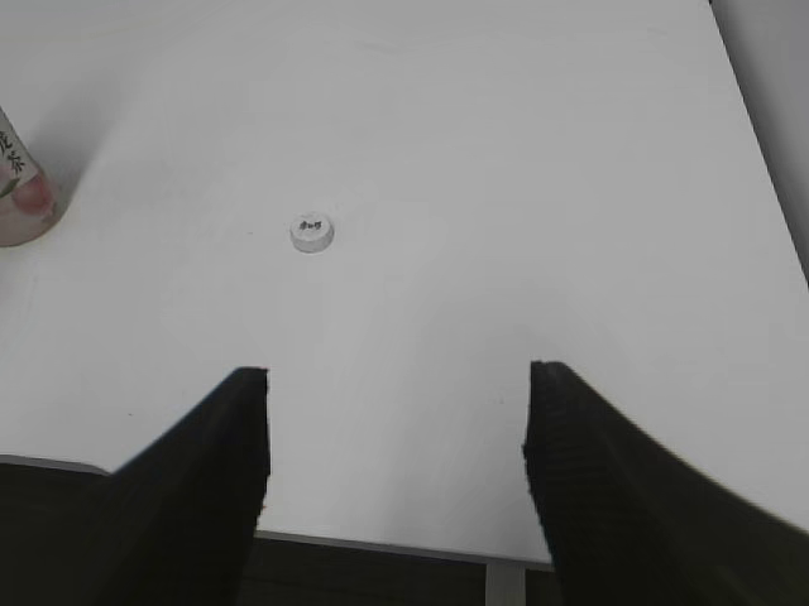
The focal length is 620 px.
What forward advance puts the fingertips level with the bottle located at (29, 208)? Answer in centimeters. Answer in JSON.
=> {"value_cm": 33.5}
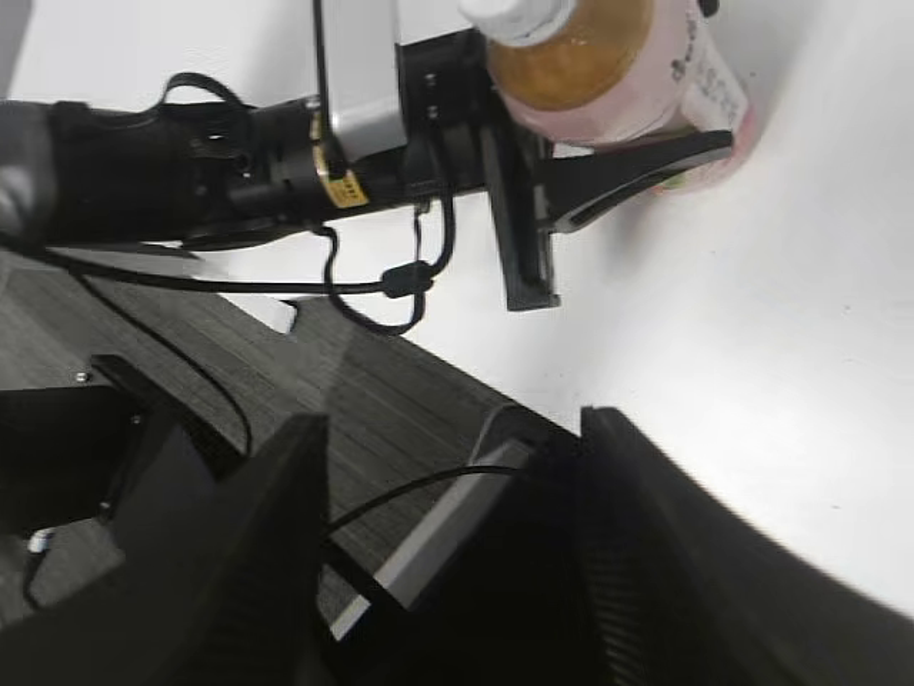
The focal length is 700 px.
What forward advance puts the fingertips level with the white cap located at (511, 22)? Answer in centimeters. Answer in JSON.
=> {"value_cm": 9.1}
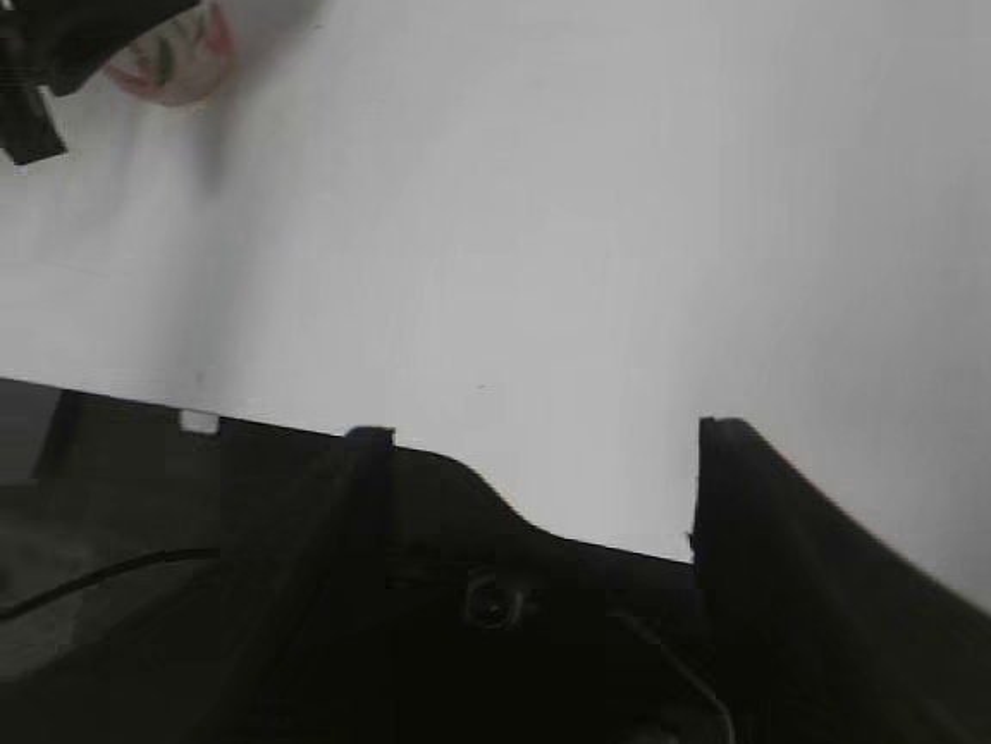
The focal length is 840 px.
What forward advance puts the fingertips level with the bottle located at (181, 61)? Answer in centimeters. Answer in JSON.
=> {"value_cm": 32.3}
